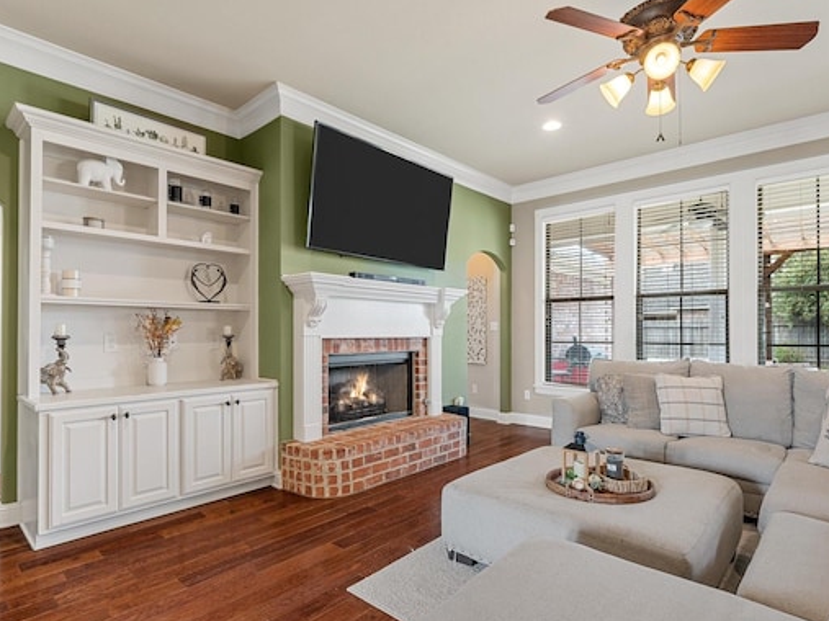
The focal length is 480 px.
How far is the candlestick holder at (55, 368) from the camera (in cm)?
293.4
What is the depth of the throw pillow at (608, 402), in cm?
365.6
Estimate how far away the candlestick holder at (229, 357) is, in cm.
378.1
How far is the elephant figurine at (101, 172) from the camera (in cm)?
306.8
